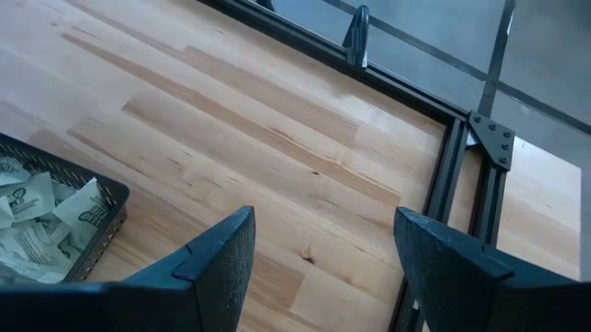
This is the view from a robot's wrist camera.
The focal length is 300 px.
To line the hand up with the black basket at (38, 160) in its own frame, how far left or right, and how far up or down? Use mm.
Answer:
Left by 216 millimetres, down by 22 millimetres
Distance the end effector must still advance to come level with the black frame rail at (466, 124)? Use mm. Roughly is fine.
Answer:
265 millimetres
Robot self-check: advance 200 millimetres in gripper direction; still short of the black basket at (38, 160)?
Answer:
No
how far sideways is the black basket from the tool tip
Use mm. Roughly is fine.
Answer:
Left by 216 millimetres
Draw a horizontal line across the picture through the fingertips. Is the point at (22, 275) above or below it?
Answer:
Below
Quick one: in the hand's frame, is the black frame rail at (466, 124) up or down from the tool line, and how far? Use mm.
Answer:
Down by 24 millimetres
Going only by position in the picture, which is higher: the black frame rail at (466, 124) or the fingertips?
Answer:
The black frame rail at (466, 124)
